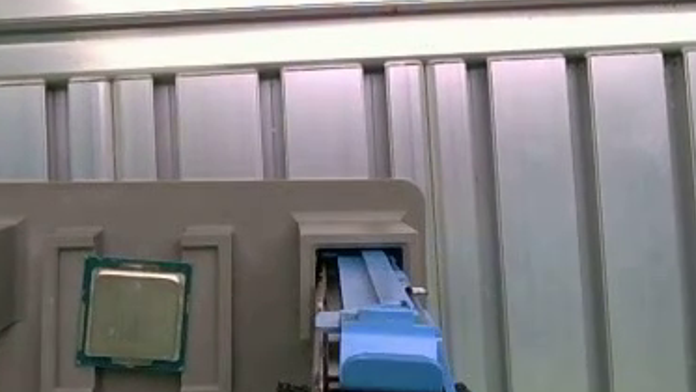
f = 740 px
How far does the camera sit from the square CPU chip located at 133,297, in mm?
251 millimetres
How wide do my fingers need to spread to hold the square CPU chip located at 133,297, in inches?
1.4 inches
